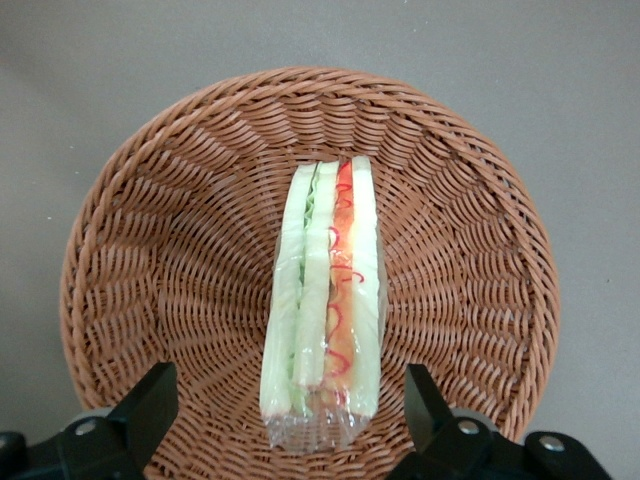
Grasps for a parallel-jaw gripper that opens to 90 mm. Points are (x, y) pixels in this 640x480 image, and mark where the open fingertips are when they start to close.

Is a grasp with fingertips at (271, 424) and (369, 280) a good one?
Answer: No

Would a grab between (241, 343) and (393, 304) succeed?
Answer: Yes

